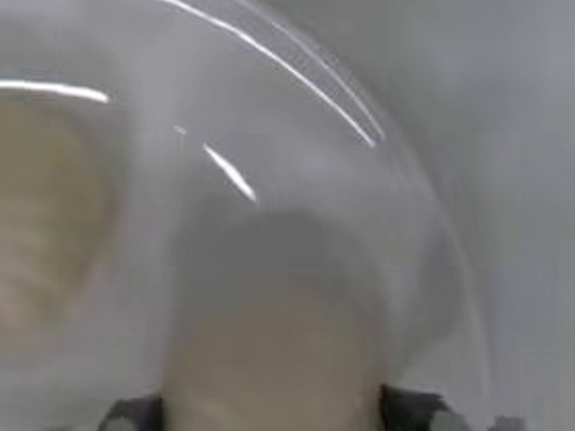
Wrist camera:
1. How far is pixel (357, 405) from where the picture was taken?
22.6 centimetres
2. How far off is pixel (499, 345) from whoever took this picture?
25.3 centimetres
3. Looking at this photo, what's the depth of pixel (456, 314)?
23.9 centimetres
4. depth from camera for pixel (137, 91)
23.1 centimetres
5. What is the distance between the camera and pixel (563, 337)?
25.8 centimetres
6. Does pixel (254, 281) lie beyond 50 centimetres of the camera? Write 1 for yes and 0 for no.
0
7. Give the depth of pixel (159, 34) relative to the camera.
22.7 centimetres
